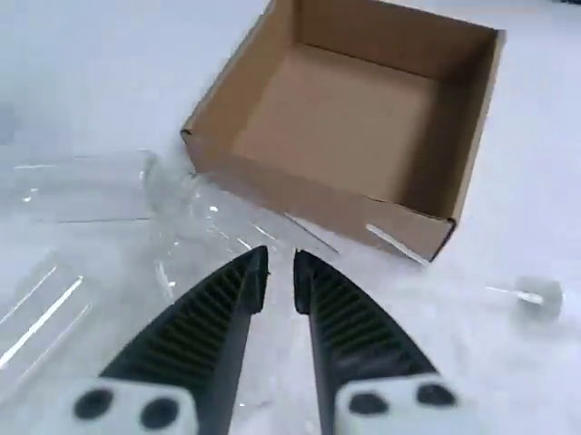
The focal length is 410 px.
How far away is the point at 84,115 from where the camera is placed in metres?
0.36

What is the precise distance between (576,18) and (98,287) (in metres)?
0.49

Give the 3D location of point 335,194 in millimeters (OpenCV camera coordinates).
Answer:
(31, -11, 255)

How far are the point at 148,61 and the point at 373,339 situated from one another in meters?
0.38

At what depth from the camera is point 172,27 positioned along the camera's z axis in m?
0.42

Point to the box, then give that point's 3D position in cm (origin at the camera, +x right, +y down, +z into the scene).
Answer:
[226, 158], at (-4.0, -3.7, 28.1)

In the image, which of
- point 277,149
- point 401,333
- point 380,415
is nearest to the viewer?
point 380,415

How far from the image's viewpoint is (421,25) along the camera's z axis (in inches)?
13.22

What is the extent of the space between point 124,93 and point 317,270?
317mm

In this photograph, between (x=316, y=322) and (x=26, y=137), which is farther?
(x=26, y=137)

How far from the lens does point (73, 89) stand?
0.38 metres

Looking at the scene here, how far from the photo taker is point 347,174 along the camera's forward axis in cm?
32.1

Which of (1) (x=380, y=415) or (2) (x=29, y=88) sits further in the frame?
(2) (x=29, y=88)

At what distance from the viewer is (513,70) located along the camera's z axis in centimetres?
37.5

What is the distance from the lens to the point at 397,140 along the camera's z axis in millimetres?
339

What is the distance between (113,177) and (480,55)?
12.15 inches

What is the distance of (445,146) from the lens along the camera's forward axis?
33.0cm

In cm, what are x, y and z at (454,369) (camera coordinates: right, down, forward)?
(9.5, 8.9, 23.2)
